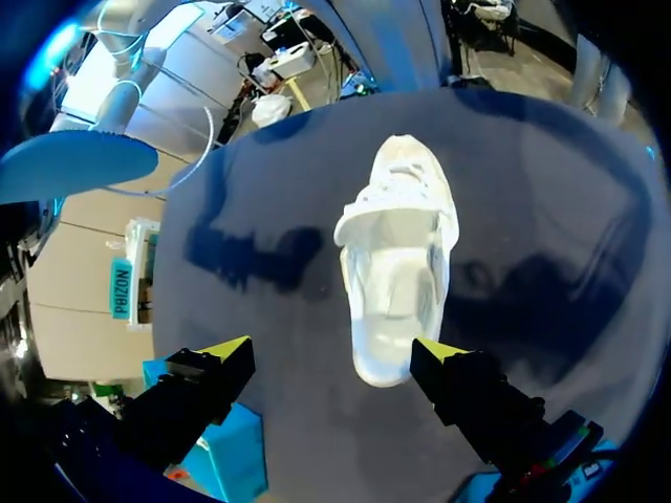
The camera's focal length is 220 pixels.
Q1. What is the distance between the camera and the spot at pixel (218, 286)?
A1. Around 17.2 inches.

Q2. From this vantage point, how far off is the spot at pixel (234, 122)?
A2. I'd say 74.6 inches.

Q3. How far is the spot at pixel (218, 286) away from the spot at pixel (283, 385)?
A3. Just about 9.9 inches.

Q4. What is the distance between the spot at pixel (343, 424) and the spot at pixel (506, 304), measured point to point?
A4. My estimate is 11.4 inches.

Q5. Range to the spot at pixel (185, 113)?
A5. That's 55.6 inches.

